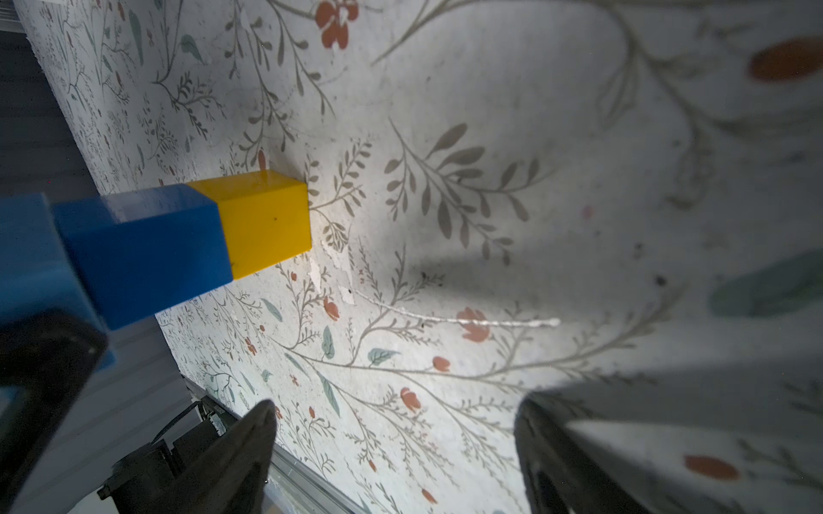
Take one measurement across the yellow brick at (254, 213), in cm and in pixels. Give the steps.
Physical size ~ 3.6 cm
Opposite edges: (223, 227), (307, 192)
Size in pixels = sqrt((307 - 223)**2 + (227 - 192)**2) = 91 px
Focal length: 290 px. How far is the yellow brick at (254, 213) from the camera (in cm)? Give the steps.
Depth = focal length * physical size / size in pixels = 290 * 3.6 / 91 = 11.5 cm
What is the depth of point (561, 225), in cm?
7.1
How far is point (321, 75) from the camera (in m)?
0.105
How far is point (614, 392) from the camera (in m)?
0.075
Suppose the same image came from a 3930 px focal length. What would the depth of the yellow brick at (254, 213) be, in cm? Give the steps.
Depth = focal length * physical size / size in pixels = 3930 * 3.6 / 91 = 155.5 cm
